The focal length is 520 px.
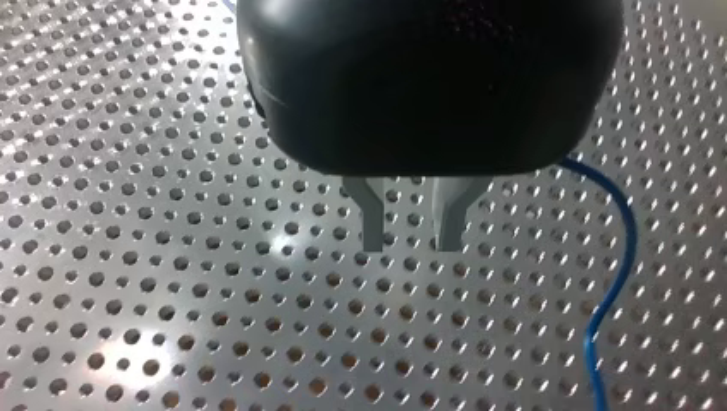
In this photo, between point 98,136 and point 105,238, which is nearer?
point 105,238

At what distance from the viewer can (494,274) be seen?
0.29 metres

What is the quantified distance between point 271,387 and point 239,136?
157mm

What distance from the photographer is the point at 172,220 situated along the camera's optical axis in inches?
11.99

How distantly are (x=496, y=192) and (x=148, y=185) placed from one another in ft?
0.69

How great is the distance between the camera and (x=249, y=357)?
0.27 meters

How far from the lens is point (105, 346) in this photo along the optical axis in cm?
27.0

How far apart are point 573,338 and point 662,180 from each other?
0.404ft

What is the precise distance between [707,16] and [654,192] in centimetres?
17.3

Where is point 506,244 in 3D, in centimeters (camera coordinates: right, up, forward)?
(8.0, -1.3, 30.3)

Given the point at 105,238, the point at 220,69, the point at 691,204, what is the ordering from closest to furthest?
the point at 105,238 < the point at 691,204 < the point at 220,69

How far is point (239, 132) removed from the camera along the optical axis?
33.0cm

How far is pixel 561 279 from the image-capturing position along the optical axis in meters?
0.30

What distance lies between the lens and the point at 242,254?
0.29 metres

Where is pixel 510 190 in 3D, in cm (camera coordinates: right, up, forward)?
(8.7, 1.9, 32.2)

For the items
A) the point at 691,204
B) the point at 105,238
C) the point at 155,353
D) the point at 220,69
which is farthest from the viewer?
the point at 220,69

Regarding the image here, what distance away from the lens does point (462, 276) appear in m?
0.30

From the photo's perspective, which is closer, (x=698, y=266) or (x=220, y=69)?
(x=698, y=266)

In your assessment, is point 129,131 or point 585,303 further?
point 129,131

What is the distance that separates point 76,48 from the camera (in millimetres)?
356

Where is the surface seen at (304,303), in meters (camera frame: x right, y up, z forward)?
(-0.036, -0.046, 0.289)

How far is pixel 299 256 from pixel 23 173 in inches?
6.87

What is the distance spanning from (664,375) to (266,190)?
241 mm
